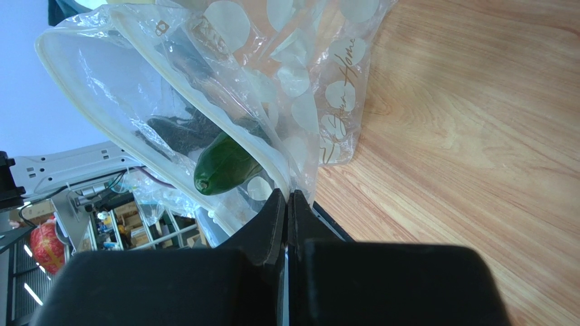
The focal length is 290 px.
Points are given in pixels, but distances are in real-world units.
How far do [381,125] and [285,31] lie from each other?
0.383ft

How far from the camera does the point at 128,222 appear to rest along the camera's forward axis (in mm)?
4305

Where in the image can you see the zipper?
[88, 102]

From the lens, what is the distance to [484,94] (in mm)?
187

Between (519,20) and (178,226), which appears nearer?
(519,20)

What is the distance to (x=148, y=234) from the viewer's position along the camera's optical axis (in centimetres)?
426.6

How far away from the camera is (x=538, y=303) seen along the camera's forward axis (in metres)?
0.20

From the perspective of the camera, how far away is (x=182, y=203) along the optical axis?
0.98m

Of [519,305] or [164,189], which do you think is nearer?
[519,305]

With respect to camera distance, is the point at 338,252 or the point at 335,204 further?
the point at 335,204

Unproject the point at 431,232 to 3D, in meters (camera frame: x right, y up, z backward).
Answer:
(0.125, -0.060, -0.250)

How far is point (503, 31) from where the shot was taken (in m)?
0.17

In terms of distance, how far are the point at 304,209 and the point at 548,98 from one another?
0.513 feet

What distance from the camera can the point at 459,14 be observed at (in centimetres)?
18.5

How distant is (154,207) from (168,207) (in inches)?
2.89

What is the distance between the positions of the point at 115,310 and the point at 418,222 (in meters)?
0.27

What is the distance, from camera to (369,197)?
30.2 cm

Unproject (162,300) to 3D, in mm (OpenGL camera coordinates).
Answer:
(-13, -15, -31)
